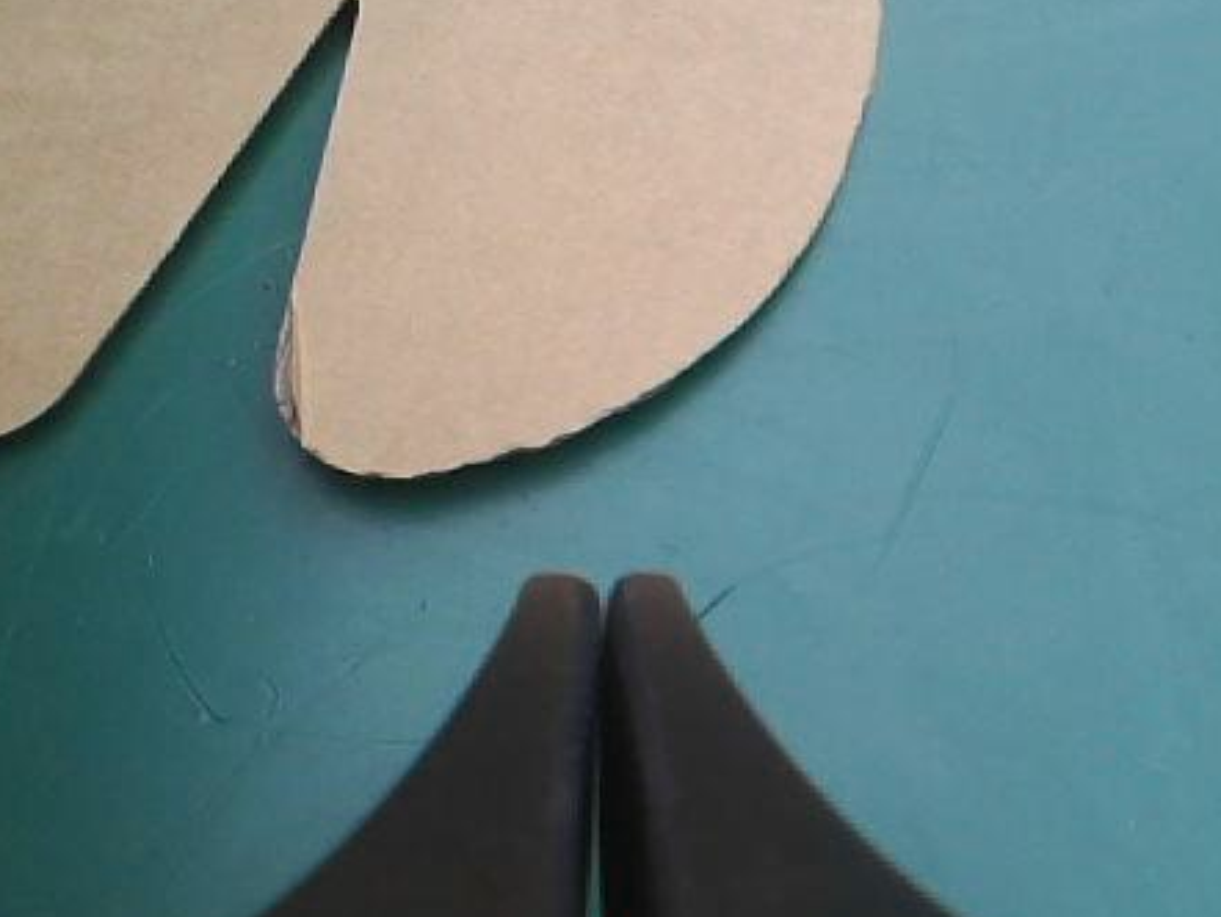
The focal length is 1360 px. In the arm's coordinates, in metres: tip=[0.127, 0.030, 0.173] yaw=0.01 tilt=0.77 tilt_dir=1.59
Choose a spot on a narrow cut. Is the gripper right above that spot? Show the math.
Narrow cut: pixel (343, 26)
Going straight down, the gripper lands at: (590, 768)
Error right in the image ≈ -0.049 m
Error up in the image ≈ 0.132 m
Image right, in the arm's axes = (cos(yaw), sin(yaw)) = (cos(0.01), sin(0.01)) = (1.000, 0.010)
Image up, in the arm's axes = (-sin(yaw), cos(yaw)) = (-0.010, 1.000)
Move = error right × image right + error up × image up = -0.049 × (1.000, 0.010) + 0.132 × (-0.010, 1.000) = (-0.050, 0.132) m
New position = tip + move = (0.127, 0.030) + (-0.050, 0.132) = (0.077, 0.162) m
Length of the move = √((-0.050)² + 0.132²) = 0.141 m
Lined up (within 0.02 m)? 0.141 ≥ 0.02, so no
